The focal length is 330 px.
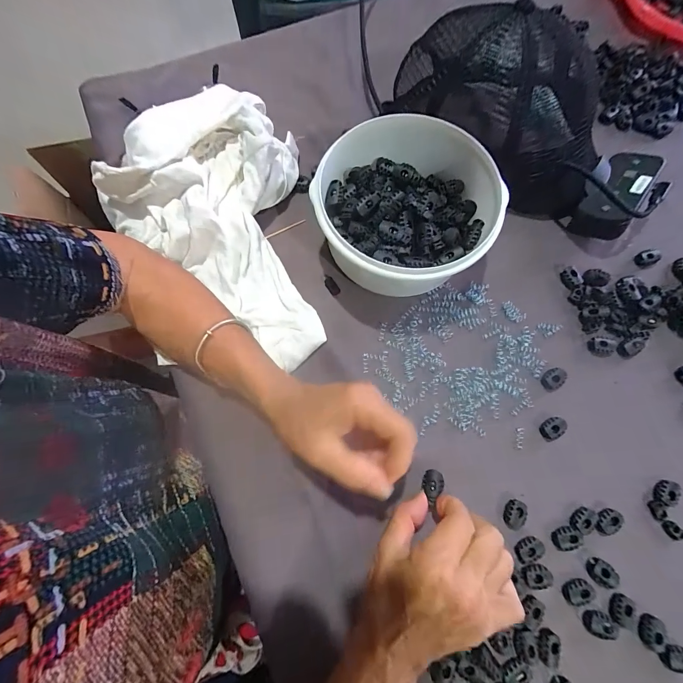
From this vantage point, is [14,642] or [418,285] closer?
[14,642]

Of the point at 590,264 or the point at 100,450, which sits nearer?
the point at 100,450

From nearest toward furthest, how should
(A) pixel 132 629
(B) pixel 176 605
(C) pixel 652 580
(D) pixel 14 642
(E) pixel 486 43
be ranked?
(D) pixel 14 642
(A) pixel 132 629
(B) pixel 176 605
(C) pixel 652 580
(E) pixel 486 43

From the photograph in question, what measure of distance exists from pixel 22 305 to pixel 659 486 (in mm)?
513

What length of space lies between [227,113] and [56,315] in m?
0.244

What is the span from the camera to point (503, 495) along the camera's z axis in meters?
0.283

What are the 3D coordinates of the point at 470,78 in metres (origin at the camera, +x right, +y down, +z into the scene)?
(0.142, -0.290, 0.359)

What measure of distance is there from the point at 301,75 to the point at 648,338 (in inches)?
19.47

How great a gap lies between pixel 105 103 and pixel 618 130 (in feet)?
2.011

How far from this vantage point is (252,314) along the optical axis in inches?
12.50

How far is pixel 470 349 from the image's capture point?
320 mm

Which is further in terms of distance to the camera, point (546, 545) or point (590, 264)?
point (590, 264)

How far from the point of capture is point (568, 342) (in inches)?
12.78

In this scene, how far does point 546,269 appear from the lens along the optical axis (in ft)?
1.120

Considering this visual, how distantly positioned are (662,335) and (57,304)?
52.3cm

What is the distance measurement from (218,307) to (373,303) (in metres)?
0.148

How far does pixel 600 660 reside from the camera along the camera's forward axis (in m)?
0.255

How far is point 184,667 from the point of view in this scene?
245 millimetres

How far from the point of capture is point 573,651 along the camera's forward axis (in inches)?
10.01

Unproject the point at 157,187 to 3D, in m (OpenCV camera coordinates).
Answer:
(-0.181, -0.152, 0.322)

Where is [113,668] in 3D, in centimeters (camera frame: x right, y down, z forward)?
(-13.6, 19.5, 19.4)

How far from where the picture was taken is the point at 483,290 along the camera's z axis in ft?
1.096

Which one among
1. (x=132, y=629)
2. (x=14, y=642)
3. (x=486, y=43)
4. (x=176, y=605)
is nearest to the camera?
(x=14, y=642)
